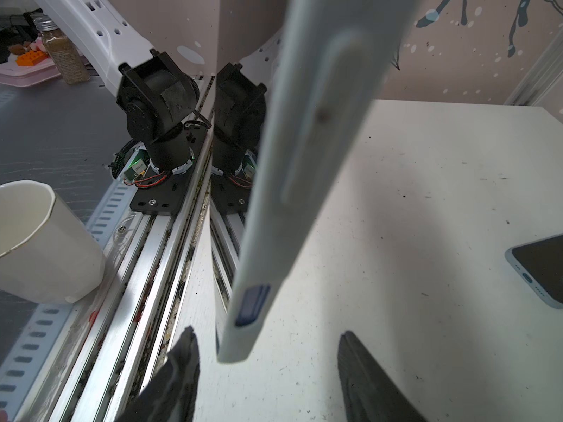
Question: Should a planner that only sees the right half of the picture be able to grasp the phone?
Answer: Yes

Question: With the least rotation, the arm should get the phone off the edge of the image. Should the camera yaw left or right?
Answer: Left

